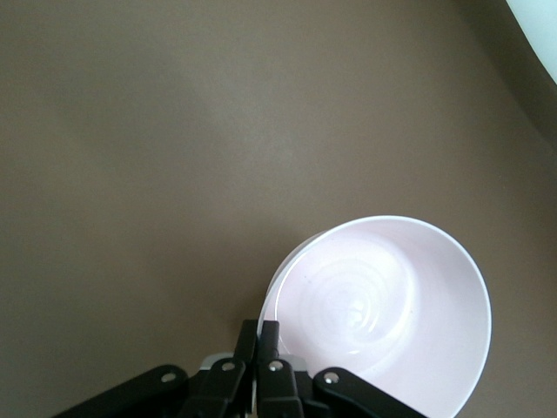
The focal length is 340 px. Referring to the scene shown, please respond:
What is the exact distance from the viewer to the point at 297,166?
14.89 inches

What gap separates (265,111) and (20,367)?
0.379m

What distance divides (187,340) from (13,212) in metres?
0.227

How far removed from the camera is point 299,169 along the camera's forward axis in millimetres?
379

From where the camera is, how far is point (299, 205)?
381 mm

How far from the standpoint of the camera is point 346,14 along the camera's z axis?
37.5 centimetres

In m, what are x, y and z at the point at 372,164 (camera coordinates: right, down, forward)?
(0.105, -0.056, 0.387)

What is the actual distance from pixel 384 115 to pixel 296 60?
117 millimetres

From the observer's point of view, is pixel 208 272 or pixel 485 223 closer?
pixel 208 272

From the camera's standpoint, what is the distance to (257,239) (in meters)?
0.378

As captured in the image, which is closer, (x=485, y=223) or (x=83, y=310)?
(x=83, y=310)

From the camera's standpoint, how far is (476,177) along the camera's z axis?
0.401 metres

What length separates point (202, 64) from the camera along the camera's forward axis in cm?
36.2

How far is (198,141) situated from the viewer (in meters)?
0.365

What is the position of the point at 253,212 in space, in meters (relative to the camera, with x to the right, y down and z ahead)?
(-0.031, -0.001, 0.376)

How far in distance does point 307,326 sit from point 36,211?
1.045 ft

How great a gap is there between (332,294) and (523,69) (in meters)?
0.393

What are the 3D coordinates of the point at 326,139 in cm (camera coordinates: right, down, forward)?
(5.1, -8.2, 38.0)

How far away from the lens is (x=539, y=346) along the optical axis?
0.421 metres

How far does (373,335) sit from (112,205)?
29.3 centimetres

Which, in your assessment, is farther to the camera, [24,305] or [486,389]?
[486,389]
